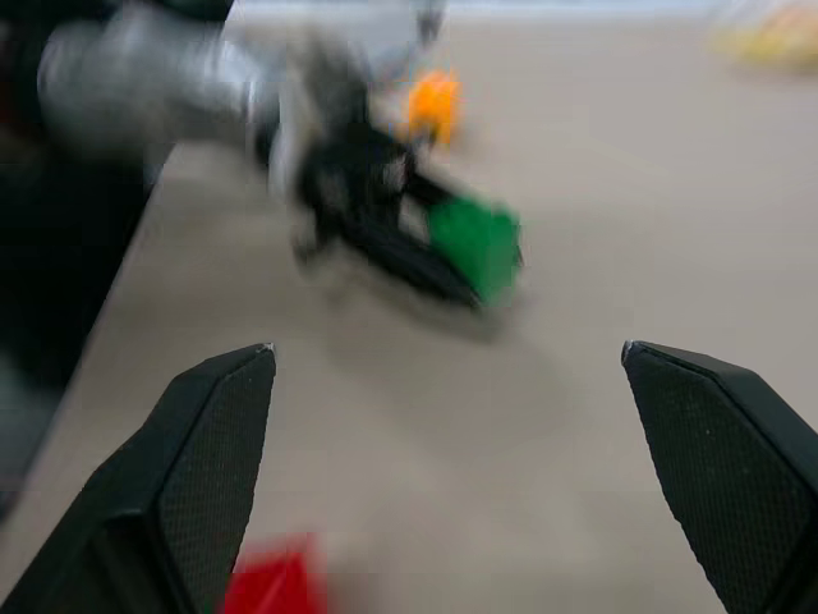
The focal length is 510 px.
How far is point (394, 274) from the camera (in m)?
0.246
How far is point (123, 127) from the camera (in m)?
0.293
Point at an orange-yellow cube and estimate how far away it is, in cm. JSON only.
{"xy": [432, 105], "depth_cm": 37.4}
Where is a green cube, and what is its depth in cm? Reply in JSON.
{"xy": [474, 247], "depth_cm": 22.2}
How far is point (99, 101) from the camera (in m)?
0.283
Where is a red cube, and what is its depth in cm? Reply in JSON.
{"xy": [274, 583], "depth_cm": 13.3}
